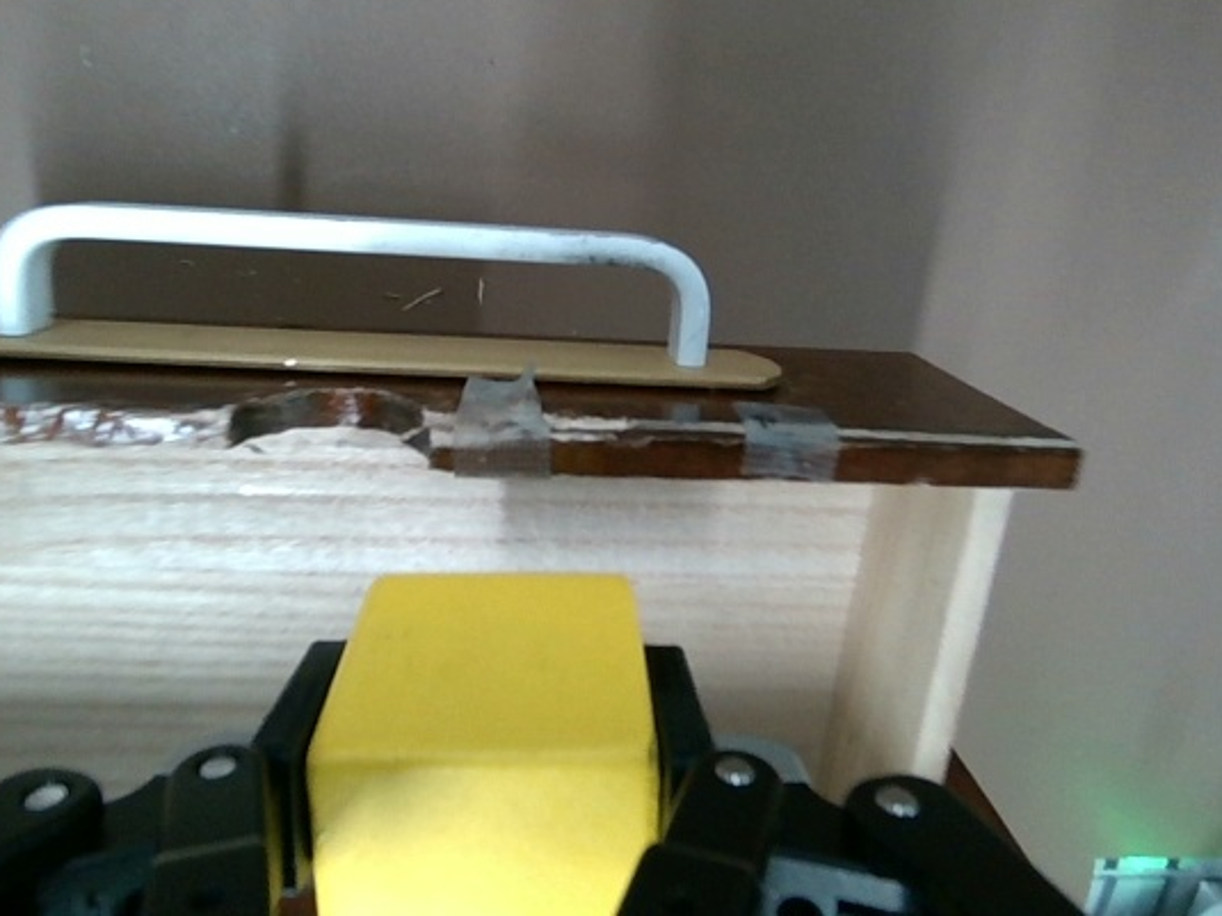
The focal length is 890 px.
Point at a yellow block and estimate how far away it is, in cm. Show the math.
Pixel: (480, 761)
Edges: (311, 745), (654, 745)
Size in pixels = 654 - 311 = 343 px
True size ≈ 4.8 cm
Distance from the camera = focal length · true size / size in pixels = 890 · 4.8 / 343 = 12.5 cm
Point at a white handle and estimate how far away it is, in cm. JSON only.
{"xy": [19, 263], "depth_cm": 19.8}
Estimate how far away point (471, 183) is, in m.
0.348
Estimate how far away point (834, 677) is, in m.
0.280
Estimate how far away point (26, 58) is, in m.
0.321
